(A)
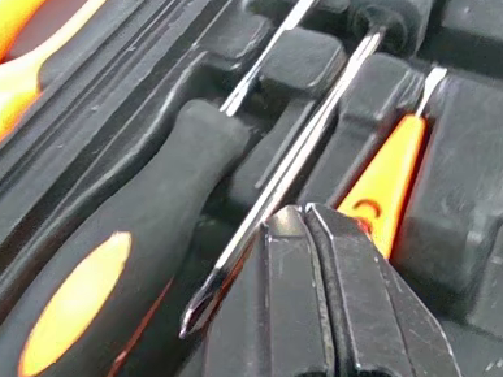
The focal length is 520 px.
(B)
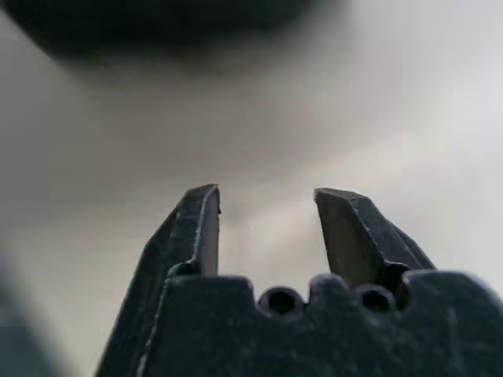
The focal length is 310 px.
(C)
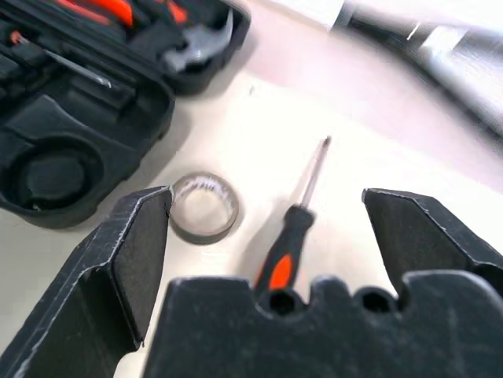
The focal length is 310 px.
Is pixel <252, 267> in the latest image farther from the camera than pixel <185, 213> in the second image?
yep
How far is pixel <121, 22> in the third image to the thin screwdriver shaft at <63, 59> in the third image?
0.067 metres
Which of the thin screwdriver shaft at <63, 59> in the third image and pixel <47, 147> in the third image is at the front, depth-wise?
pixel <47, 147> in the third image
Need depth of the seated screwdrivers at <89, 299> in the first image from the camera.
0.098 metres
